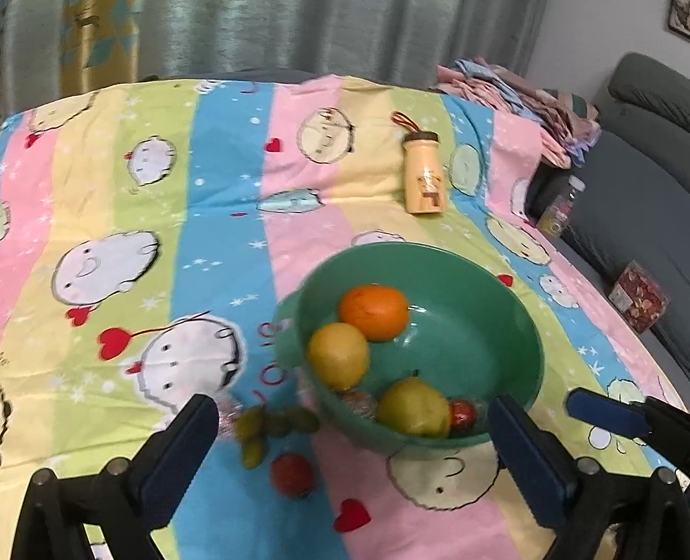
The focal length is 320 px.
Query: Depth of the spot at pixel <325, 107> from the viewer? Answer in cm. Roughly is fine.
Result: about 46 cm
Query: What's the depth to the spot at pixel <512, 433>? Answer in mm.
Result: about 83 mm
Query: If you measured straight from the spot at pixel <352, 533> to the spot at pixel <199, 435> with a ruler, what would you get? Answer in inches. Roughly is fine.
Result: about 6 in
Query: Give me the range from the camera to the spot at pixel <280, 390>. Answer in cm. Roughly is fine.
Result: about 26 cm
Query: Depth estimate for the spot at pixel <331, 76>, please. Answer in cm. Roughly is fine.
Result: about 45 cm
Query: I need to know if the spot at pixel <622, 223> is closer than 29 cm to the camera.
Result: no
